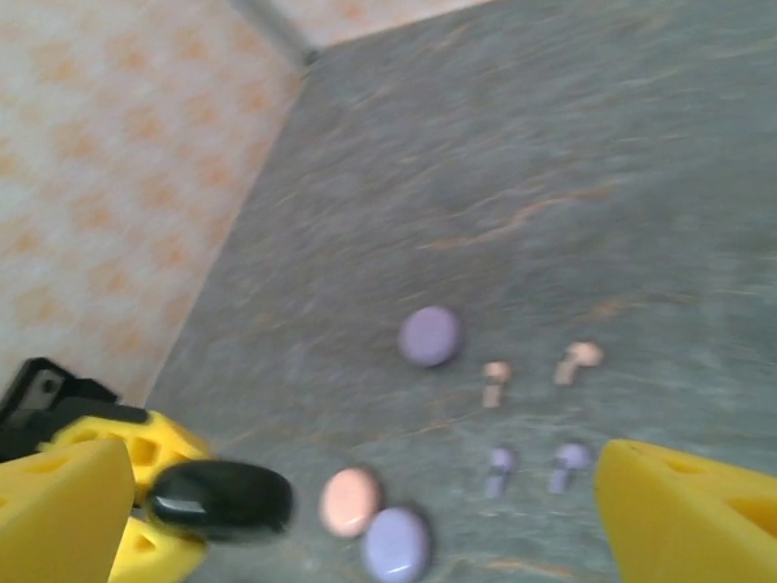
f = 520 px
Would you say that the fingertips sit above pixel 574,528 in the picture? yes
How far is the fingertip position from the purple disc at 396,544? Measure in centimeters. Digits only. 30.6
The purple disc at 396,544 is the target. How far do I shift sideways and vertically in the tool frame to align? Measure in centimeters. 2.4 to the right, 25.5 down
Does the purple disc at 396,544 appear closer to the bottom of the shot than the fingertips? yes
